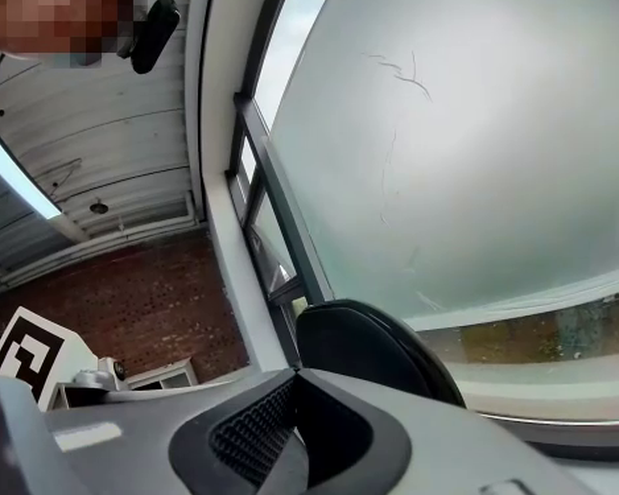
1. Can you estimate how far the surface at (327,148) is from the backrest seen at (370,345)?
30.3 in
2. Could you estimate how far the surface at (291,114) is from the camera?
36.2 in
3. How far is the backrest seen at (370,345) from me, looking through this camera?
7.3 in
